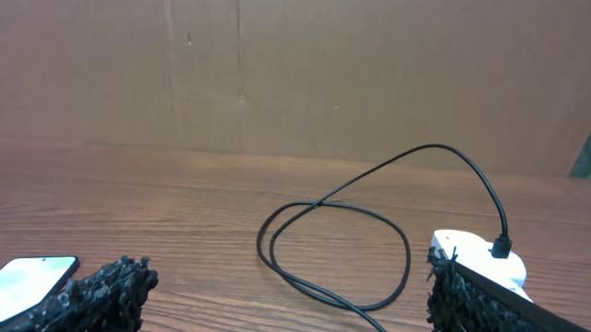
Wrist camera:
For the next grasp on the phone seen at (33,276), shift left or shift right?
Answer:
left
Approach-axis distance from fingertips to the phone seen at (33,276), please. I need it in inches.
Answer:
6.5
